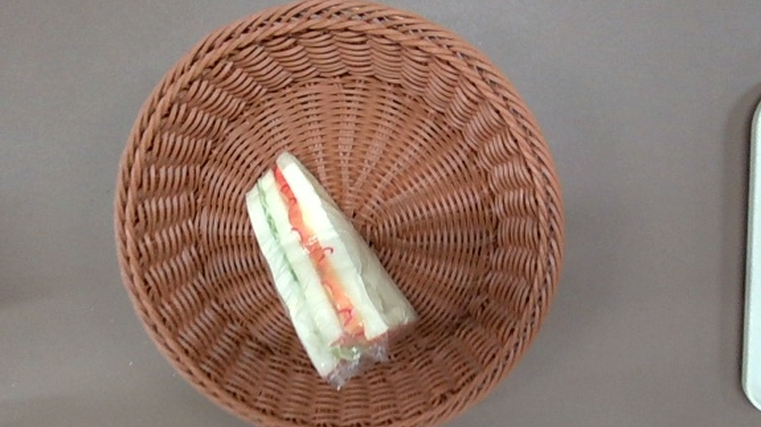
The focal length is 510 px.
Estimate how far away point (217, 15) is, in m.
0.346
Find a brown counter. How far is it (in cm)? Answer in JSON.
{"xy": [658, 124], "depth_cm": 36.4}
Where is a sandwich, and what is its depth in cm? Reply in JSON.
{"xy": [324, 267], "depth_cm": 29.6}
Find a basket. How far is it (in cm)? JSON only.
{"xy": [400, 184], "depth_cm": 36.1}
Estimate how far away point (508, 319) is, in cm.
35.6
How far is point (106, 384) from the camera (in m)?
0.425
